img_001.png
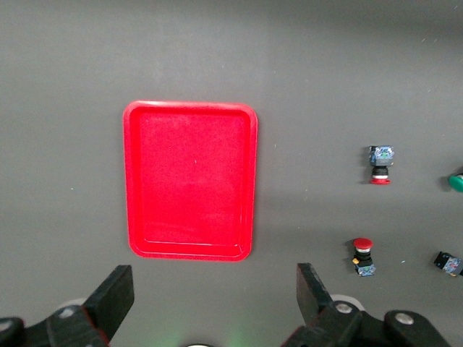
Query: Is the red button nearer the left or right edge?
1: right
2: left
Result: 1: right
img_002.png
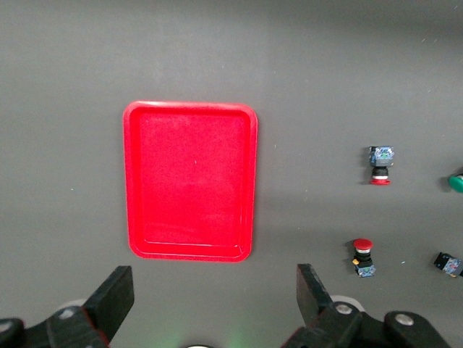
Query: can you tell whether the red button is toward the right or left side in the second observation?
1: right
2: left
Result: 1: right
